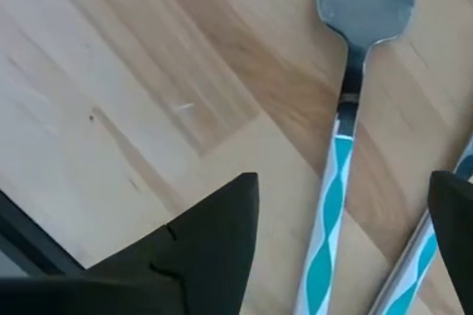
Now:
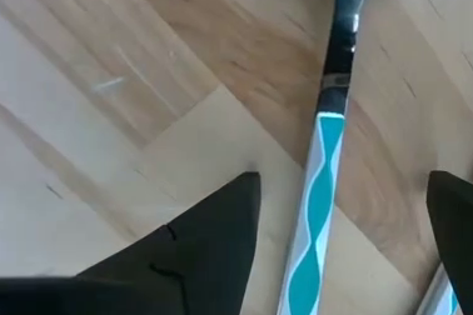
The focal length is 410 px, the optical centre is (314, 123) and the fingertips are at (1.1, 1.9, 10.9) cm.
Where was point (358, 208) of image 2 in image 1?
[365, 214]
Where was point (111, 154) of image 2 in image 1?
[179, 160]
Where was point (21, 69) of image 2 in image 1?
[126, 95]
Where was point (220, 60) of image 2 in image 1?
[264, 94]
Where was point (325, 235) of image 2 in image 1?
[337, 233]
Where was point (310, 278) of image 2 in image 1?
[324, 270]
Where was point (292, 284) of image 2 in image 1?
[308, 276]
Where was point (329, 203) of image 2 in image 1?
[339, 207]
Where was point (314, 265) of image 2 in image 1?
[327, 259]
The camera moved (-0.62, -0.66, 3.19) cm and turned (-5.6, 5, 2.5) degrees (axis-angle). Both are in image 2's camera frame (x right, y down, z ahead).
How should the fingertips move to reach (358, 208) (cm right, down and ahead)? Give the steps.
Same point in image 1: (365, 214)
Lens distortion: small
With the camera's turn undone = (365, 214) rotated by (5.6, -5, -2.5) degrees = (331, 171)
Shift in y = 171 - 208 = -37 px
Pixels from centre = 171 - 123 = 48 px
Depth = (focal length * move down - pixels from centre * move ahead) / shift = (410 * (-0.66) - 48 * 3.19) / (-37) = (-270.6 - 153.12) / (-37) = -423.72 / (-37) = 11.5 cm
Right of the camera = (x - centre x) * depth / focal length = (358 - 314) * 11.5 / 410 = 1.2 cm
Down from the camera = (y - centre y) * depth / focal length = (208 - 123) * 11.5 / 410 = 2.4 cm
From the fingertips = (right, down, depth) - fingertips = (1.2, 2.4, 11.5) - (1.1, 1.9, 10.9) = (0.1, 0.5, 0.6) cm
Between the fingers? yes
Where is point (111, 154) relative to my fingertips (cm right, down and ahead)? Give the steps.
Same point in image 1: (179, 160)
Lens distortion: small
With the camera's turn undone = (179, 160) rotated by (5.6, -5, -2.5) degrees = (140, 127)
Shift in x = 140 - 111 = 29 px
Pixels from centre = 140 - 314 = -174 px
Depth = (focal length * move right - pixels from centre * move ahead) / shift = (410 * (-0.62) - (-174) * 3.19) / 29 = (-254.2 - (-555.06)) / 29 = 300.86 / 29 = 10.4 cm
Right of the camera = (x - centre x) * depth / focal length = (111 - 314) * 10.4 / 410 = -5.1 cm
Down from the camera = (y - centre y) * depth / focal length = (154 - 123) * 10.4 / 410 = 0.8 cm
From the fingertips = (right, down, depth) - fingertips = (-5.1, 0.8, 10.4) - (1.1, 1.9, 10.9) = (-6.2, -1.1, -0.5) cm
Between the fingers? no
